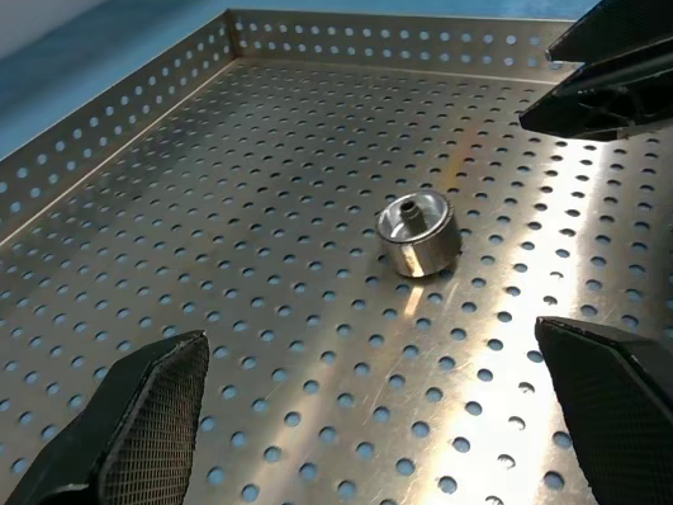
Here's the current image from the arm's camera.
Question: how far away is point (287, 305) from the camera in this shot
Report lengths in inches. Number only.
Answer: 10.8

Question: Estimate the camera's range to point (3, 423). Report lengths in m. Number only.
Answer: 0.245

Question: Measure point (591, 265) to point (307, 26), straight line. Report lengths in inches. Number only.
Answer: 12.4

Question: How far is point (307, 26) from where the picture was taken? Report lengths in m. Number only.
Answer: 0.444

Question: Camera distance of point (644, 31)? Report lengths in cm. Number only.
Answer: 20.9

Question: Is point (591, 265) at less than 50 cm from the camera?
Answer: yes

